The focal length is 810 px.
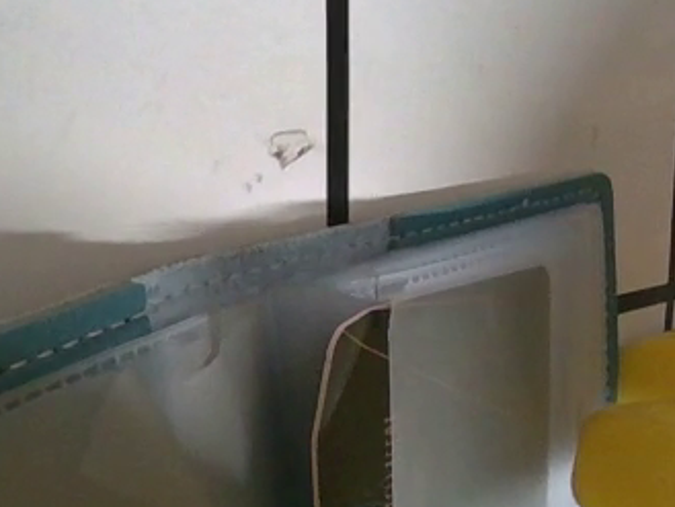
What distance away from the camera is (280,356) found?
9.7cm

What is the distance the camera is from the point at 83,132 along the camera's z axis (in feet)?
0.268

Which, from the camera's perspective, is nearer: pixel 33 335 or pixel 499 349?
pixel 33 335

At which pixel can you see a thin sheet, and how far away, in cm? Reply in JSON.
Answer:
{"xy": [355, 442], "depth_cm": 9.6}

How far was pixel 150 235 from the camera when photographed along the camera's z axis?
88 mm

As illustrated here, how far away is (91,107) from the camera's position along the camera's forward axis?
82mm

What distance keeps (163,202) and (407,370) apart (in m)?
0.045

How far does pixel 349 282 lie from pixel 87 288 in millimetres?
35

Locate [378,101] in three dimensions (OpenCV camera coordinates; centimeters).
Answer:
(0.5, -2.0, 11.1)

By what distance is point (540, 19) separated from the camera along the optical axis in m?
0.135

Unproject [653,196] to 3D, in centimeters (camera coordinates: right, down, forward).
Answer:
(6.4, -1.1, 16.8)

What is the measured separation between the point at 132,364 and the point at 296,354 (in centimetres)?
2.2

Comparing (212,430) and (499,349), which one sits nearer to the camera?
(212,430)

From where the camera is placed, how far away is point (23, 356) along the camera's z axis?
7.5cm

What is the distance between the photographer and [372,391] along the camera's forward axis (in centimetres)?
9.9

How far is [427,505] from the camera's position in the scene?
0.120 metres

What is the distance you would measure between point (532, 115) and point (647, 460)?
0.191 feet
